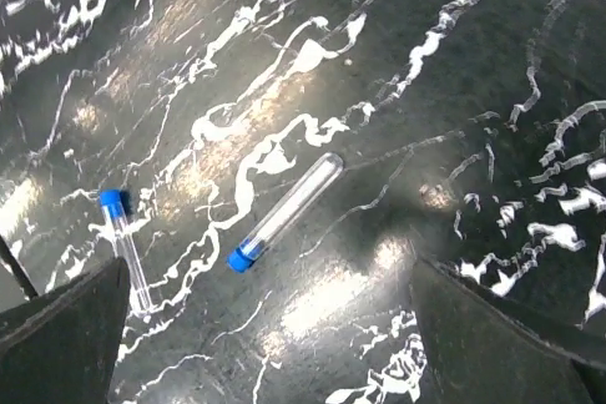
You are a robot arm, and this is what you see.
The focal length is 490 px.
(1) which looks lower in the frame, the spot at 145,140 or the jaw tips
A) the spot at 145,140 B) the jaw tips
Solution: B
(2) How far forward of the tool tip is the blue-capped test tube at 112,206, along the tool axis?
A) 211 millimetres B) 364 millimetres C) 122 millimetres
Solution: C
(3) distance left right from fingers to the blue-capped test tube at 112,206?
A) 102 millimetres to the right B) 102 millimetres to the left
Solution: B
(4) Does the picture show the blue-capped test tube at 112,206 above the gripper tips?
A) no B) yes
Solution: B
